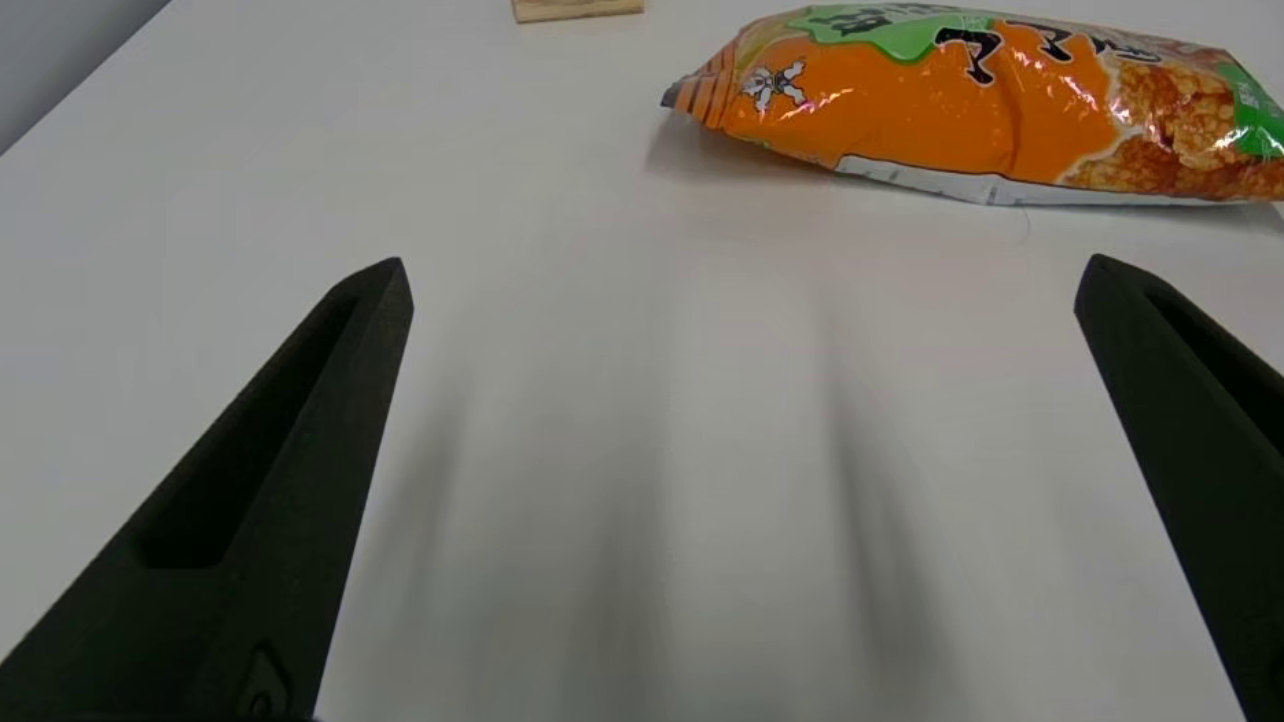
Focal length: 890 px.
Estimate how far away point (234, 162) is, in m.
0.33
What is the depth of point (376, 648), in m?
0.18
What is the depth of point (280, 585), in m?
0.08
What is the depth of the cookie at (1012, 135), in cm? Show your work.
Actual span ≈ 6.3 cm
Opposite edges: (1003, 205), (1028, 16)
Apparent span = √((1028 − 1003)² + (205 − 16)²) = 191 px
Distance from the camera = focal length × actual span ÷ apparent span = 890 × 6.3 ÷ 191 = 29.4 cm
